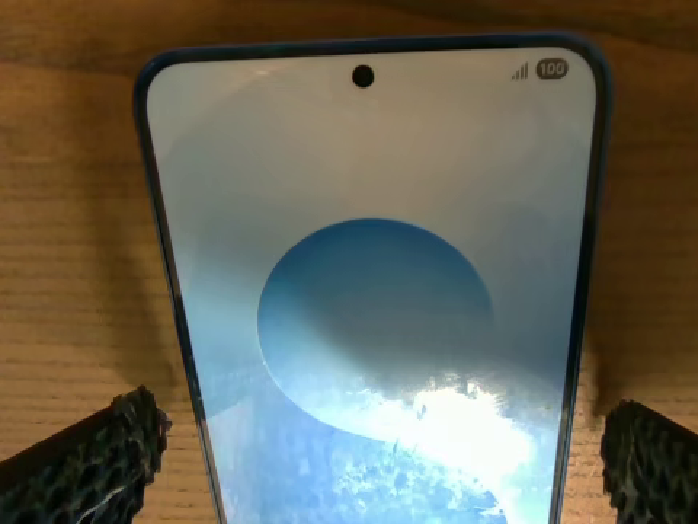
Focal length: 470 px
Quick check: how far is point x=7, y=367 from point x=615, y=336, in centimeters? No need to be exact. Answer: 13 centimeters
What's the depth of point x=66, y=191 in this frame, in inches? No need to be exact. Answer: 4 inches
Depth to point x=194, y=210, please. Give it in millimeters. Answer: 82 millimeters
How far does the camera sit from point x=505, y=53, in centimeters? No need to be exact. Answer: 7 centimeters
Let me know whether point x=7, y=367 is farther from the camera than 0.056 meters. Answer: Yes
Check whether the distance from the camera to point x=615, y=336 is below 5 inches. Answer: Yes
